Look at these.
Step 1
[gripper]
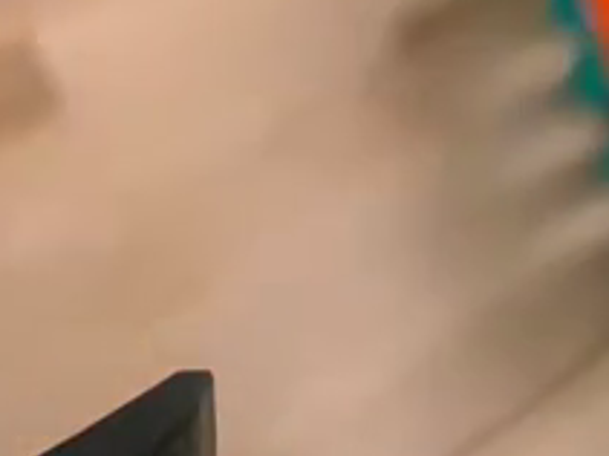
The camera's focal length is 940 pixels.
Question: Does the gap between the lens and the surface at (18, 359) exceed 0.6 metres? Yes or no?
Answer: no

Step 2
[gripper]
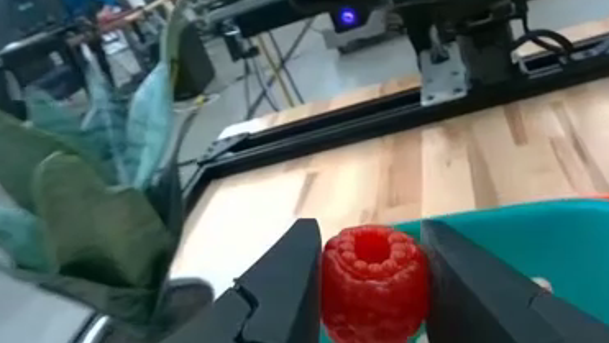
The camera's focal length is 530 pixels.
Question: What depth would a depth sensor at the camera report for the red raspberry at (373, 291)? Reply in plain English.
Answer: Relative to the camera, the red raspberry at (373, 291) sits at a depth of 0.092 metres.

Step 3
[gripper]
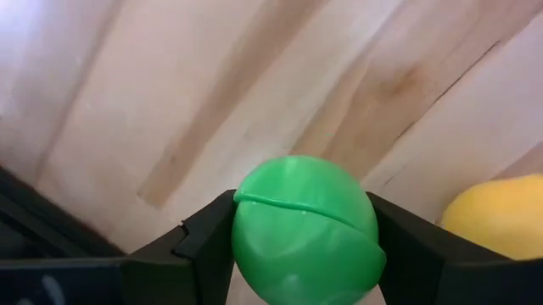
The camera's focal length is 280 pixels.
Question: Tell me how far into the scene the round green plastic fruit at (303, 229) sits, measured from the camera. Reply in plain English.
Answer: The round green plastic fruit at (303, 229) appears at a camera distance of 0.073 metres.

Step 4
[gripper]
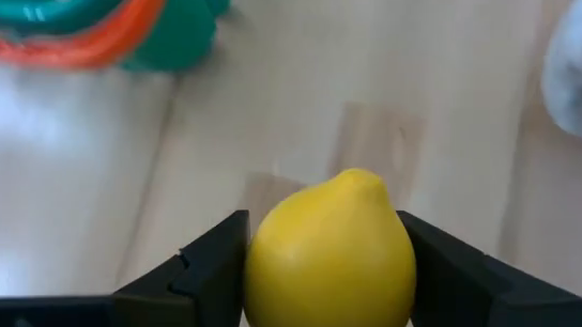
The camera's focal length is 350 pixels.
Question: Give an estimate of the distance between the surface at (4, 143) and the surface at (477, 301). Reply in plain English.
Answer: distance from the surface at (4, 143) to the surface at (477, 301) is roughly 0.278 metres

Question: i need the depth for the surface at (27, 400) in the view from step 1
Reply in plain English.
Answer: The surface at (27, 400) in the view from step 1 lies at roughly 0.256 metres from the camera.

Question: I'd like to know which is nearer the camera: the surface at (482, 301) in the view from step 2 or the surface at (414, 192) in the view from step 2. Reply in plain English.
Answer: For the surface at (482, 301) in the view from step 2 versus the surface at (414, 192) in the view from step 2, closer to the camera is the surface at (482, 301) in the view from step 2.

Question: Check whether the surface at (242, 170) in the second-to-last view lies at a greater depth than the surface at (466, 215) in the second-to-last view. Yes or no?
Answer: yes

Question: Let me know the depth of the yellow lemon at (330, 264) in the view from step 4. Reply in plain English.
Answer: From the lens, the yellow lemon at (330, 264) in the view from step 4 is about 0.073 metres away.

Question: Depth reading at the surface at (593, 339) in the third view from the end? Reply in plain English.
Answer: Seen from the camera, the surface at (593, 339) in the third view from the end lies at a depth of 0.060 metres.

